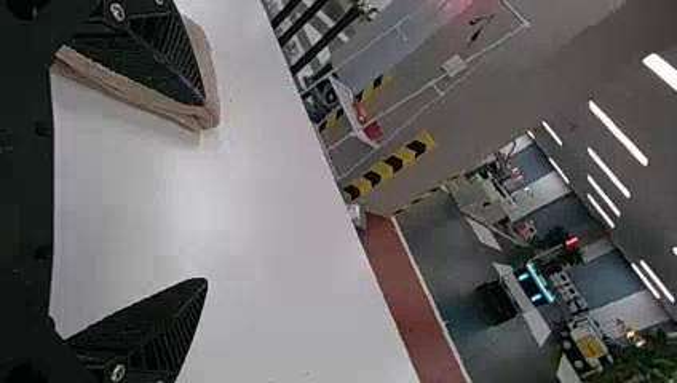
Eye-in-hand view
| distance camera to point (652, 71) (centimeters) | 340 |
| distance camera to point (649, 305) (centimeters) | 1039 |
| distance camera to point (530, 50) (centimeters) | 202 |
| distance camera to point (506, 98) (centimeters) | 217 |
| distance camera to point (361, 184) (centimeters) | 252 |
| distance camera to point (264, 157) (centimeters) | 52 |
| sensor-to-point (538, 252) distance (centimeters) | 1111 |
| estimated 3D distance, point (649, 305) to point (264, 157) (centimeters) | 1404 |
